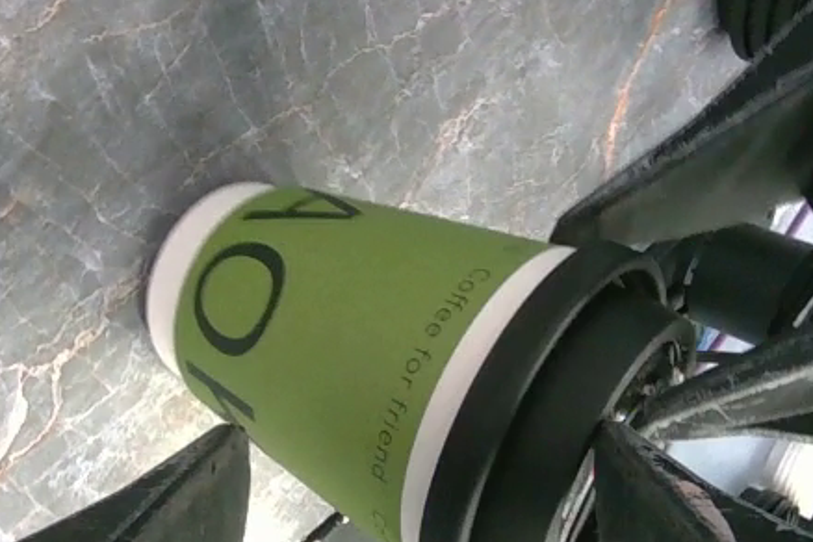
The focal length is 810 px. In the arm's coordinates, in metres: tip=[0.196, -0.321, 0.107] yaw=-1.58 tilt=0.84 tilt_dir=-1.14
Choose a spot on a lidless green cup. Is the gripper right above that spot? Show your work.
Lidless green cup: pixel (340, 310)
Spot straight below the gripper: (415, 436)
Error right in the picture: about 0.010 m (measured parallel to the ground, though from here the point appears left of the landing spot)
Error up in the picture: about 0.010 m
Picture right, in the arm's axes = (cos(yaw), sin(yaw)) = (cos(-1.58), sin(-1.58)) = (-0.009, -1.000)
Picture up, in the arm's axes = (-sin(yaw), cos(yaw)) = (1.000, -0.009)
Move = error right * picture right + error up * picture up = 0.010 * (-0.009, -1.000) + 0.010 * (1.000, -0.009) = (0.010, -0.010) m
Goal = tip + move = (0.196, -0.321) + (0.010, -0.010) = (0.206, -0.331) m
Length of the move = sqrt(0.010^2 + (-0.010)^2) = 0.014 m
Lined up (within 0.02 m)? 0.014 < 0.02, so yes
